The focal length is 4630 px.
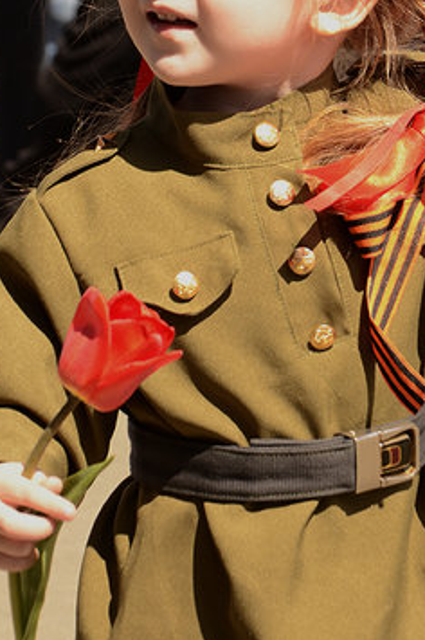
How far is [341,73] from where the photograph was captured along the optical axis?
16.9 feet

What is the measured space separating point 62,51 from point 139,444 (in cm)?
600

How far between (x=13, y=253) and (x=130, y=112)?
530mm

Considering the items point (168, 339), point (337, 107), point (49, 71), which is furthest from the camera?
point (49, 71)

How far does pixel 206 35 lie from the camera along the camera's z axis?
4.79 m

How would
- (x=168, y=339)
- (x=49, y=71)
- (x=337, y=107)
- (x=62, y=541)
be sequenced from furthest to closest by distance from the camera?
1. (x=49, y=71)
2. (x=62, y=541)
3. (x=337, y=107)
4. (x=168, y=339)

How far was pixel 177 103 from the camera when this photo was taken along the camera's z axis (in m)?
4.96

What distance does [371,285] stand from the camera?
4.75m

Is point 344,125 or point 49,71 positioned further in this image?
point 49,71

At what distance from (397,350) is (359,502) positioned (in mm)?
160

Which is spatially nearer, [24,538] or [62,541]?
[24,538]

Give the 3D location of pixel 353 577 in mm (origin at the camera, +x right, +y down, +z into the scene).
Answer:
(142, 259, 4664)

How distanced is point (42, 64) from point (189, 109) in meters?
7.42

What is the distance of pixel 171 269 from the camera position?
4712 millimetres

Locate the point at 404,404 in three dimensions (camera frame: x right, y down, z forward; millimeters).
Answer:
(199, 88, 4811)

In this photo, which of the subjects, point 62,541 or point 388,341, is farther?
point 62,541

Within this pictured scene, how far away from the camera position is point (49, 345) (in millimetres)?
4699

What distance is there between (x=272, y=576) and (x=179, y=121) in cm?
53

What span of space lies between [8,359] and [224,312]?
0.24m

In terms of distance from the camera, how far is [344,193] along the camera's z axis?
4.73 metres

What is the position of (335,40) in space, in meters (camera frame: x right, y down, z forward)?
(0.13, -0.31, 5.06)

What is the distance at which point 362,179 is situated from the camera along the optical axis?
15.6 ft

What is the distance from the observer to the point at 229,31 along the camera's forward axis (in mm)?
4788
